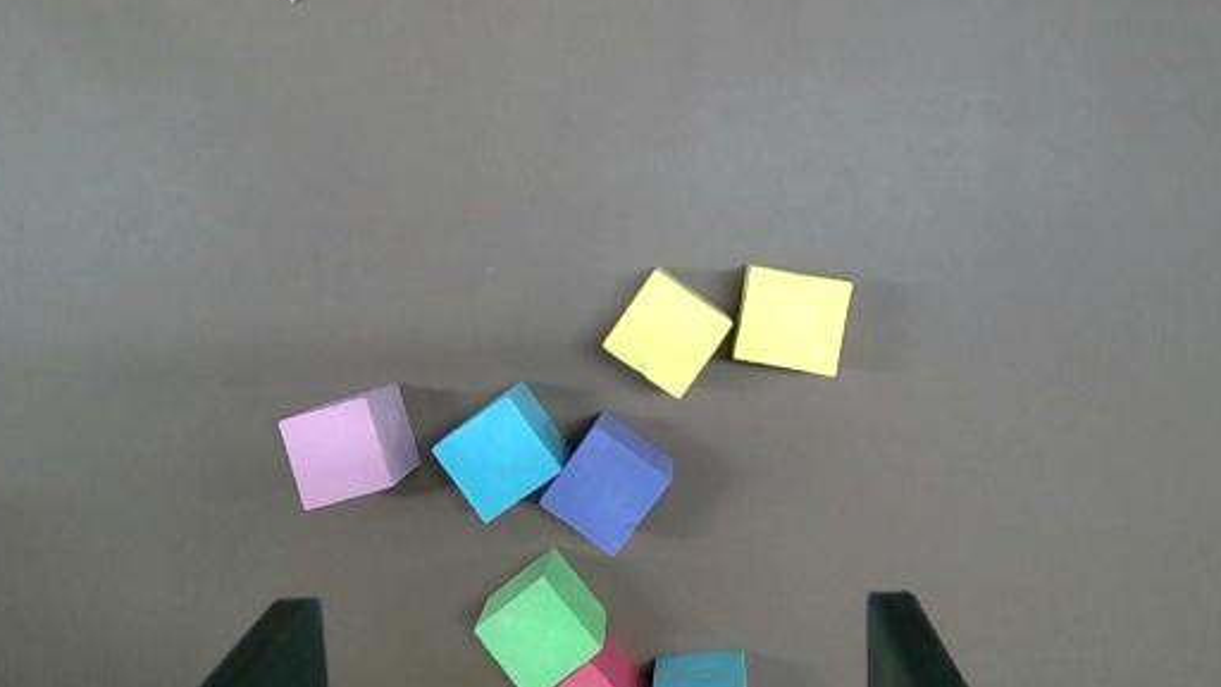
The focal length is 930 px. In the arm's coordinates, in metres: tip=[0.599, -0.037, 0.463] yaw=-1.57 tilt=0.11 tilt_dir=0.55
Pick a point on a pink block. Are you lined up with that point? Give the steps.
Pink block: at (354, 444)
Where the gripper would land: (674, 352)
Error right in the image ≈ -0.200 m
Error up in the image ≈ -0.055 m
Image right, in the arm's axes = (cos(yaw), sin(yaw)) = (cos(-1.57), sin(-1.57)) = (0.001, -1.000)
Image up, in the arm's axes = (-sin(yaw), cos(yaw)) = (1.000, 0.001)
Move = error right × image right + error up × image up = -0.200 × (0.001, -1.000) + (-0.055) × (1.000, 0.001) = (-0.055, 0.200) m
Target = tip + move = (0.599, -0.037) + (-0.055, 0.200) = (0.544, 0.163) m
Distance to move = √((-0.055)² + 0.200²) = 0.207 m
Lined up (within 0.02 m)? 0.207 ≥ 0.02, so no
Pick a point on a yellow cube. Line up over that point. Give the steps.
Yellow cube: at (666, 337)
Where the gripper would land: (674, 352)
Error right in the image ≈ -0.005 m
Error up in the image ≈ 0.009 m
Image right, in the arm's axes = (cos(yaw), sin(yaw)) = (cos(-1.57), sin(-1.57)) = (0.001, -1.000)
Image up, in the arm's axes = (-sin(yaw), cos(yaw)) = (1.000, 0.001)
Move = error right × image right + error up × image up = -0.005 × (0.001, -1.000) + 0.009 × (1.000, 0.001) = (0.009, 0.005) m
Target = tip + move = (0.599, -0.037) + (0.009, 0.005) = (0.608, -0.032) m
Distance to move = √(0.009² + 0.005²) = 0.010 m
Lined up to begin with (within 0.02 m)? 0.010 < 0.02, so yes
